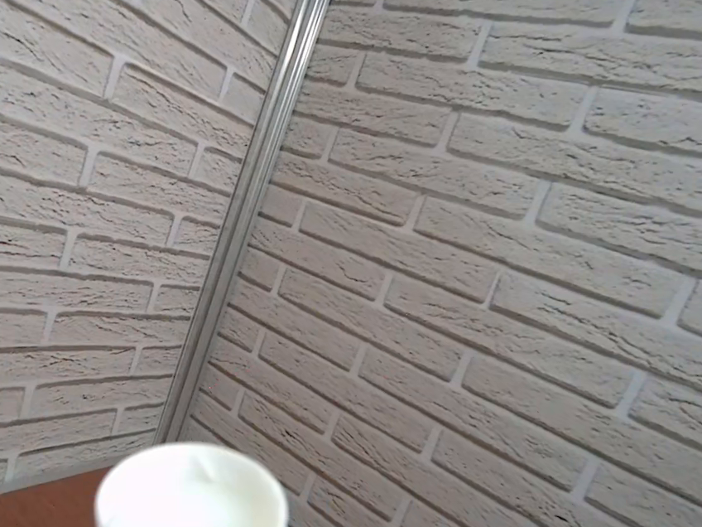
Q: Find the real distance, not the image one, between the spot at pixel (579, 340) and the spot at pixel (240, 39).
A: About 20 inches
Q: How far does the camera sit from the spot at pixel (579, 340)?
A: About 26 inches
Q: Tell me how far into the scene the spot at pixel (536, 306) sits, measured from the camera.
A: About 27 inches
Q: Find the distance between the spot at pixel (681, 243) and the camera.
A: About 25 inches
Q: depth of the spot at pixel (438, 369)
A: About 28 inches
